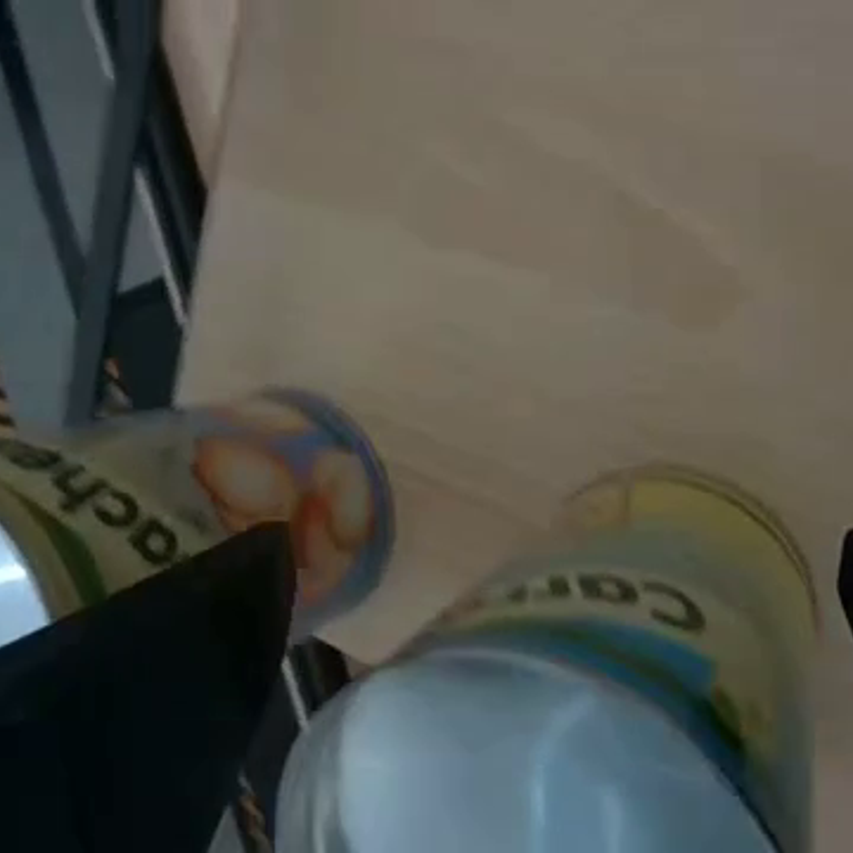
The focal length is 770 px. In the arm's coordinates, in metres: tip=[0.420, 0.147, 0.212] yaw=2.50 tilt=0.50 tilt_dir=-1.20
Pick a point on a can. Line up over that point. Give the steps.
Can: at (657, 600)
Going straight down, the gripper lands at: (588, 567)
Gap right in the picture: about 0.009 m
Gap up in the picture: about -0.004 m
Picture right, in the arm's axes = (cos(yaw), sin(yaw)) = (cos(2.50), sin(2.50)) = (-0.801, 0.598)
Picture up, in the arm's axes = (-sin(yaw), cos(yaw)) = (-0.598, -0.801)
Move = gap right * picture right + gap up * picture up = 0.009 * (-0.801, 0.598) + (-0.004) * (-0.598, -0.801) = (-0.005, 0.009) m
Target = tip + move = (0.420, 0.147) + (-0.005, 0.009) = (0.415, 0.156) m
Length of the move = sqrt((-0.005)^2 + 0.009^2) = 0.010 m
Lined up already (within 0.02 m)? 0.010 < 0.02, so yes
